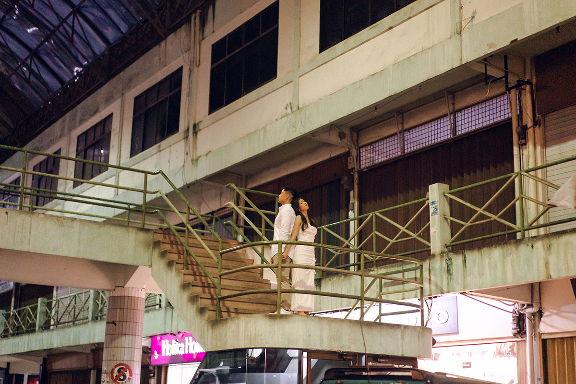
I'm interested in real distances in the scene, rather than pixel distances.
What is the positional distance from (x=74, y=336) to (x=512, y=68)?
642 inches

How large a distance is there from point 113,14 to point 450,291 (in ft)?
58.6

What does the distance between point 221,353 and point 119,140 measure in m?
14.9

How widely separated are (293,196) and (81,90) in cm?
1881

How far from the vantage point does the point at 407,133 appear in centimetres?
1403

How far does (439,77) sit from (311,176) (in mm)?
5379

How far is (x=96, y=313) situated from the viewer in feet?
69.5

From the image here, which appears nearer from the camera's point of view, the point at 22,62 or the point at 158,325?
the point at 158,325

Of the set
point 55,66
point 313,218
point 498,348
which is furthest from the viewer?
point 55,66

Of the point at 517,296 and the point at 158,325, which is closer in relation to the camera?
the point at 517,296

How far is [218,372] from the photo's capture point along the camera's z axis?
9312 mm

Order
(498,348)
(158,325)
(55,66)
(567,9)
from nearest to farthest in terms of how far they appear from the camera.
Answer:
(567,9)
(498,348)
(158,325)
(55,66)

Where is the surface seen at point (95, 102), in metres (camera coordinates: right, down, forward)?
(-7.63, -3.52, 25.48)

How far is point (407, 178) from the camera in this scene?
1377 cm

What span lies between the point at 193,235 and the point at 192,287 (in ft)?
9.09

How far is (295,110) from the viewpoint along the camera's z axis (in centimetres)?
1520

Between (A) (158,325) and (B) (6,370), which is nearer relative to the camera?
(A) (158,325)

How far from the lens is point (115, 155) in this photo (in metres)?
23.2

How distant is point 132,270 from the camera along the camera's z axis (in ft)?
48.2

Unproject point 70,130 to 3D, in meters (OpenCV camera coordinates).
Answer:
(-9.19, -2.59, 27.23)

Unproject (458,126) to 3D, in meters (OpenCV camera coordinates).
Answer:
(3.41, -1.32, 12.87)

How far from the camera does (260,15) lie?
17156 mm

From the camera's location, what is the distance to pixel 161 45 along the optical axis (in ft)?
71.1
